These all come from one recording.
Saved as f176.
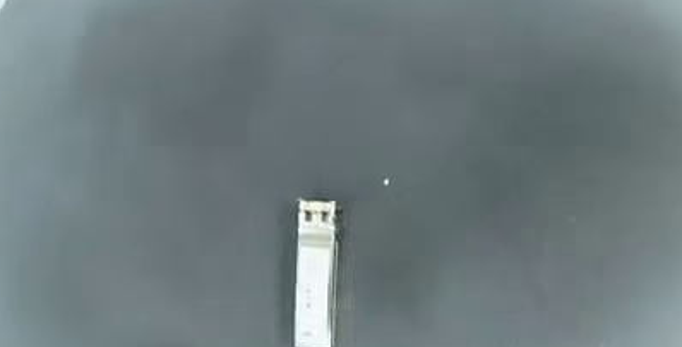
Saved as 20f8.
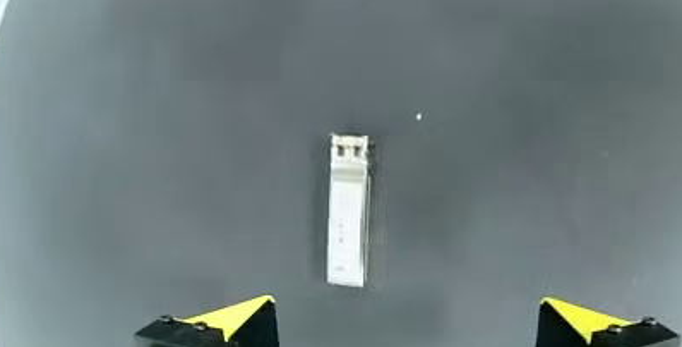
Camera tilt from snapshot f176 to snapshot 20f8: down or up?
Down.
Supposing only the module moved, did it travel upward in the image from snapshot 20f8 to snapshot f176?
No.
